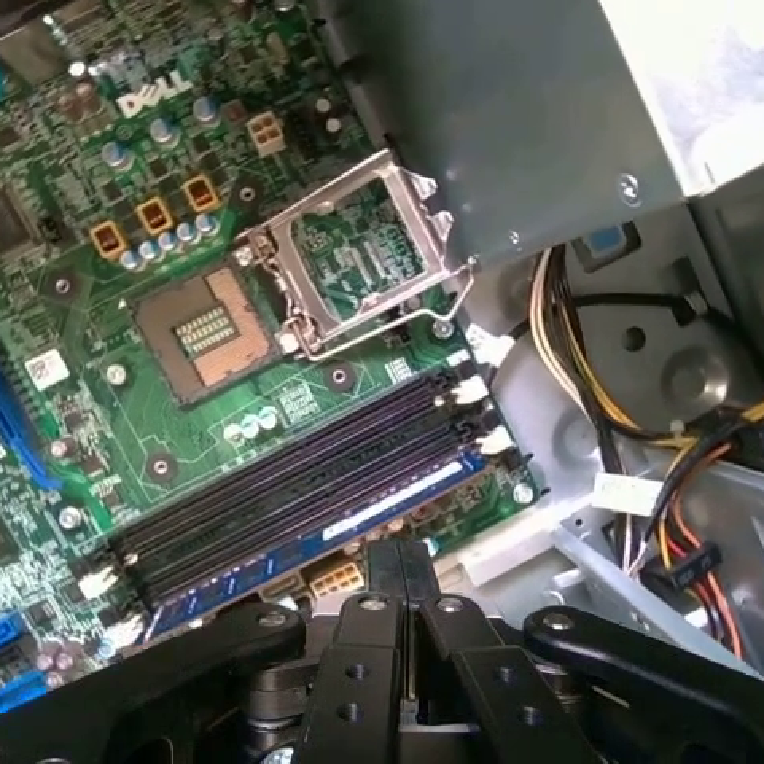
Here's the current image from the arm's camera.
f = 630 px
With y measured upward from the image's bottom edge, which of the ram @ column 319, row 534 or the open CPU socket @ column 212, row 325 comes first when sorting by y ascending?
The ram.

Which half of the photo should I crop off to keep the open CPU socket @ column 212, row 325, left or right?
Right.

From the viewpoint of someone looking out from the camera, is the open CPU socket @ column 212, row 325 on their left or right?
Left.

